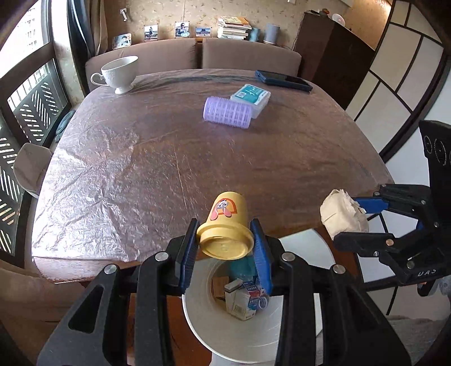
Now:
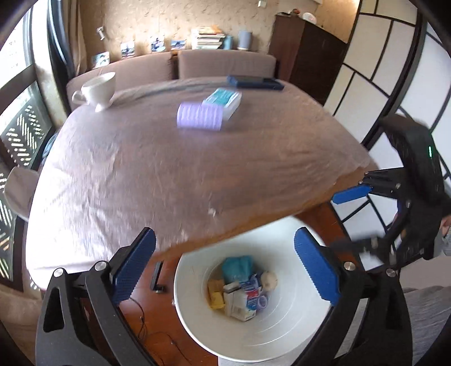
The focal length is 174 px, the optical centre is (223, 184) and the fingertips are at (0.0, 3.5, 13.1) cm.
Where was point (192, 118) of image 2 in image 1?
[219, 114]
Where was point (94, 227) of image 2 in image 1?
[108, 221]
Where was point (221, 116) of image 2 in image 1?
[250, 114]
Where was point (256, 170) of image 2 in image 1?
[282, 178]
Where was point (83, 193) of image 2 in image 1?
[97, 183]
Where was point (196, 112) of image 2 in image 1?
[225, 107]
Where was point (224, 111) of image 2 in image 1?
[253, 109]
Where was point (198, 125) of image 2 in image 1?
[225, 121]
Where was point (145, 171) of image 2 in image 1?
[165, 166]
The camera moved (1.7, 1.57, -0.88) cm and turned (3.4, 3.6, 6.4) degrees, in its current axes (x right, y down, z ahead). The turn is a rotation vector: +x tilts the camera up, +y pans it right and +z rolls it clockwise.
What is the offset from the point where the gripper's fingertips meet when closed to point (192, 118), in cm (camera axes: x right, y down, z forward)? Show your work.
Match in image 1: (219, 114)
Lens distortion: small
With the camera's turn undone = (219, 114) rotated by (-3.4, -3.6, -6.4) degrees = (201, 127)
Disparity in x = 201 - 192 = 9 px, too small to triangulate
Depth by eye ~ 25.1 cm
Right of the camera ~ -4.8 cm
Down from the camera ~ -10.1 cm
From the fingertips = (right, down, depth) - fingertips = (-4.8, -10.1, 25.1) - (0.0, 3.5, 13.1) = (-4.8, -13.6, 12.0) cm
If I closed now, would that point be between the fingertips? no
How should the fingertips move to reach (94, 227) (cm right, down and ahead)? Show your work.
Match in image 1: (108, 221)
Lens distortion: large, but it has little effect on this depth
With the camera's turn undone = (108, 221) rotated by (-3.4, -3.6, -6.4) degrees = (95, 248)
Disparity in y = 248 - 227 = 21 px
Pixels from centre = 248 - 184 = 64 px
Depth = (focal length * move down - pixels from centre * move ahead) / disparity = (174 * 1.57 - 64 * (-0.88)) / 21 = (273.18 - (-56.32)) / 21 = 329.5 / 21 = 15.7 cm
Right of the camera ~ -15.1 cm
Down from the camera ~ 5.0 cm
From the fingertips = (right, down, depth) - fingertips = (-15.1, 5.0, 15.7) - (0.0, 3.5, 13.1) = (-15.1, 1.5, 2.6) cm
If I closed now, would that point be between the fingertips? no
